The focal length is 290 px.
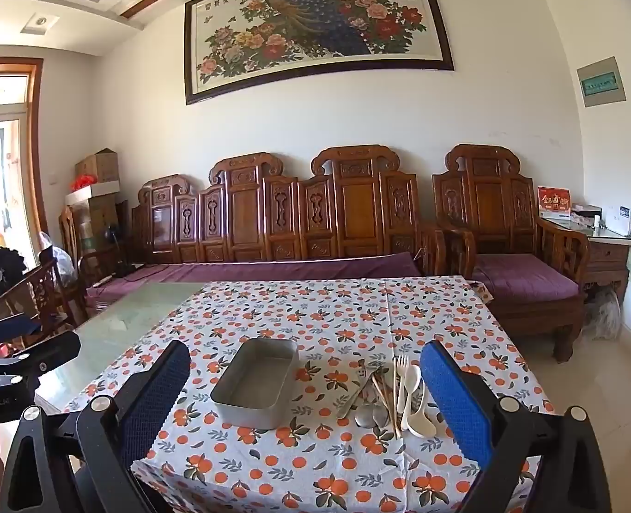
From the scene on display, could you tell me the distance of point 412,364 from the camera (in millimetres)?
536

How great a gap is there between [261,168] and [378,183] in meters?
0.723

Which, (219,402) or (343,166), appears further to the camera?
(343,166)

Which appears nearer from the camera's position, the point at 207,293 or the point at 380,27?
the point at 207,293

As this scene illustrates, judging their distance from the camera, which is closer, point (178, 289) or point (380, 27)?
point (178, 289)

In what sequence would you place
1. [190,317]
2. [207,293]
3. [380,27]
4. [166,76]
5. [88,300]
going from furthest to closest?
[166,76]
[88,300]
[380,27]
[207,293]
[190,317]

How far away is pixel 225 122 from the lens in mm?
1700

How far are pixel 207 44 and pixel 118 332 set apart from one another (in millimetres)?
1949

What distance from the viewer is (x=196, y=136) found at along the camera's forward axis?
175.9 centimetres

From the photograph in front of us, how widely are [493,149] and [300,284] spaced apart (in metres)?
1.419

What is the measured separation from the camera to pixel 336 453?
0.352 meters

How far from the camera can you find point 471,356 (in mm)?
524

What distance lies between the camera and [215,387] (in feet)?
1.440

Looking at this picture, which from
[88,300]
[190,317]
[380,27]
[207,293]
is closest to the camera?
[190,317]

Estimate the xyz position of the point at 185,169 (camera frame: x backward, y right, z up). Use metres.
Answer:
(-1.840, -0.934, 0.637)

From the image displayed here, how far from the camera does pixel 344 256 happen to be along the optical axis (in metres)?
1.644

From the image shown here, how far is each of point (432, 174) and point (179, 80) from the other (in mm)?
1900

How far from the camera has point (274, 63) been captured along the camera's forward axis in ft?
4.966

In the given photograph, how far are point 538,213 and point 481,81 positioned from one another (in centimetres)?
90.3

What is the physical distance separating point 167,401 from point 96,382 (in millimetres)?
674

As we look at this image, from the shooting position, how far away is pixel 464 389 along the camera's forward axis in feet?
0.257

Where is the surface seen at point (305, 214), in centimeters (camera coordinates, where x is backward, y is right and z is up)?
(-167.8, -6.1, 25.1)

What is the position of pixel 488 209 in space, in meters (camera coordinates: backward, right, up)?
(-1.448, 1.025, 0.286)
